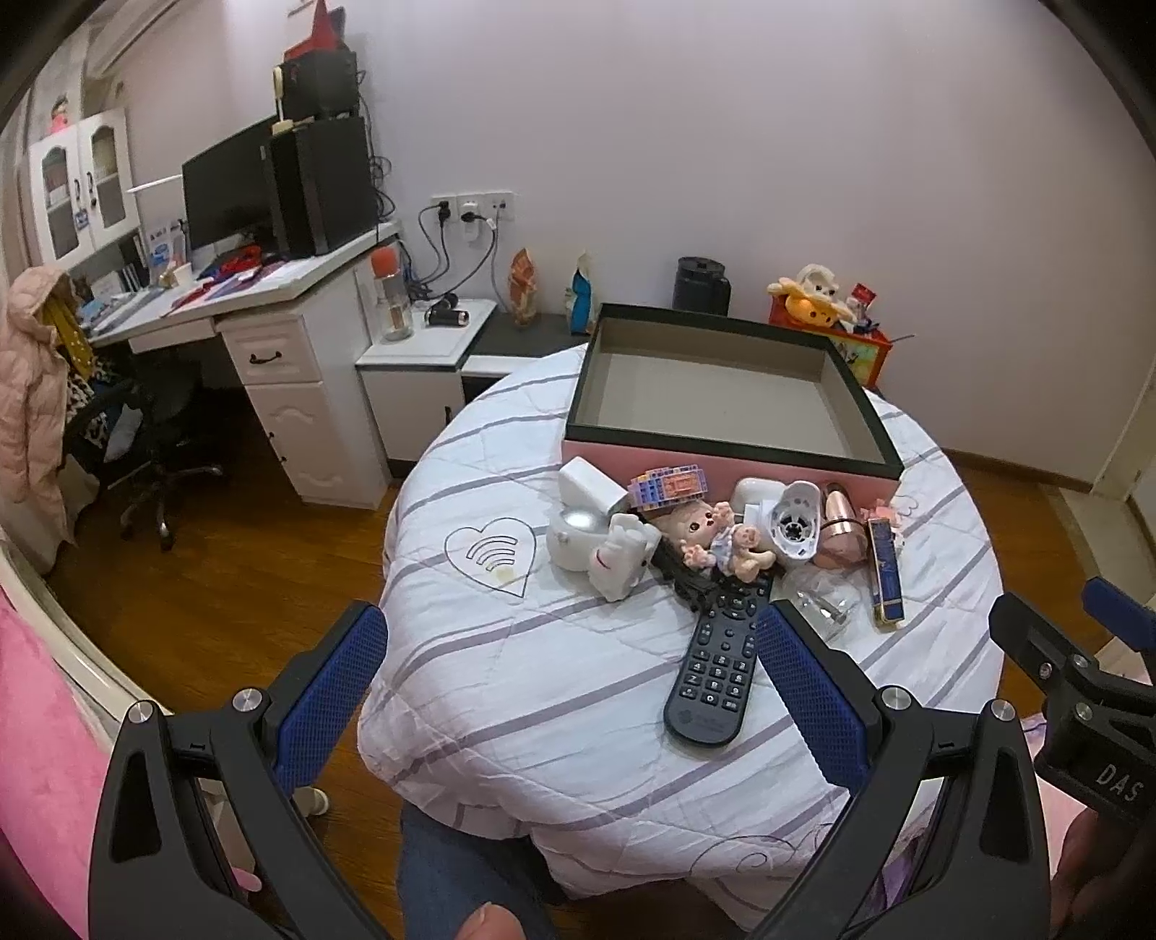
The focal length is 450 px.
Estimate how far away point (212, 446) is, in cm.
149.0
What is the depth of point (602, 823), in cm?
18.2
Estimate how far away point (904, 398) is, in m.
1.293
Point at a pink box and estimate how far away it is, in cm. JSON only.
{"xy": [740, 399], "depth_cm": 44.1}
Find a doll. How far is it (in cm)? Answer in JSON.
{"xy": [704, 530], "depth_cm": 28.3}
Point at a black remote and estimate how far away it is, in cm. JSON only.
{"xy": [704, 713], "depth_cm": 21.0}
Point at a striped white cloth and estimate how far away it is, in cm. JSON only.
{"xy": [511, 713], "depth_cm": 22.6}
